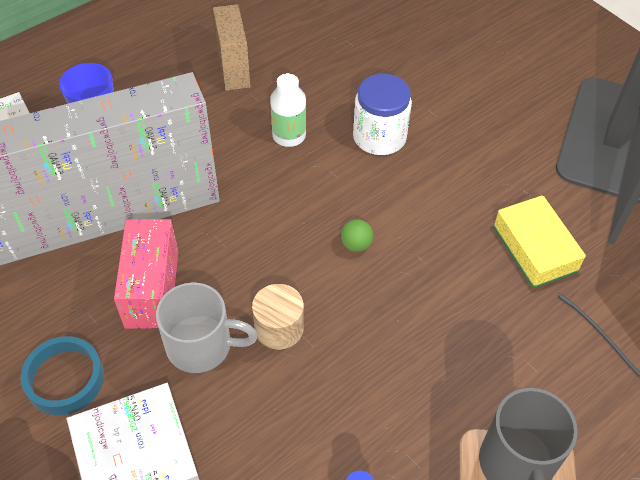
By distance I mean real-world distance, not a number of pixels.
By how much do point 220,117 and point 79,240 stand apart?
287 millimetres

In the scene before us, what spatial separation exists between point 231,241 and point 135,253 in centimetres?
14.7

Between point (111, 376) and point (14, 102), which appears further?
point (14, 102)

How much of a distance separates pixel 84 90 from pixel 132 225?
276 millimetres

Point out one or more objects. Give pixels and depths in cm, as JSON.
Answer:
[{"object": "box", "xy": [232, 47], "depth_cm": 121.2}]

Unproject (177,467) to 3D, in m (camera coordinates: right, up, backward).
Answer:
(-0.155, -0.248, -0.905)

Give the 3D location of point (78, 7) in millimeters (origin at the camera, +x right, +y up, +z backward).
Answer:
(-403, 388, -1388)

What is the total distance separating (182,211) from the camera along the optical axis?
1.141m

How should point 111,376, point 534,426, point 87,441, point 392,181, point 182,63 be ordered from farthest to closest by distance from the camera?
point 182,63
point 392,181
point 111,376
point 87,441
point 534,426

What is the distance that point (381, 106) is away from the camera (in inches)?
44.62

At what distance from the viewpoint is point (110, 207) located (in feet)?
3.545

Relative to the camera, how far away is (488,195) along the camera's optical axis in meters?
1.167

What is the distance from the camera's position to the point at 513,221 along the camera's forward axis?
3.581 ft

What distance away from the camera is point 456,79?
1300 millimetres

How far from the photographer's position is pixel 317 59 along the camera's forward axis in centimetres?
132.2

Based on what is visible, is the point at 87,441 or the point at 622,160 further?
the point at 622,160

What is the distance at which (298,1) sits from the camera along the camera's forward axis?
1.403m

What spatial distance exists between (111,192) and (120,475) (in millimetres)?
357
